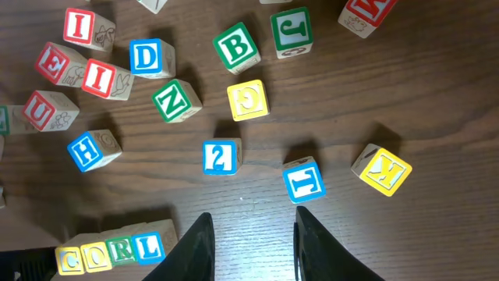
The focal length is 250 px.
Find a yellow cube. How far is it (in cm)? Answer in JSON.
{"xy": [249, 99], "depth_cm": 21.2}
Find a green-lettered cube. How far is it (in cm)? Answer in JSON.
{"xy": [175, 101], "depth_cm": 22.2}
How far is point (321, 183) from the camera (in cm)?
20.9
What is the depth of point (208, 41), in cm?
24.4
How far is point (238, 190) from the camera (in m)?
0.252
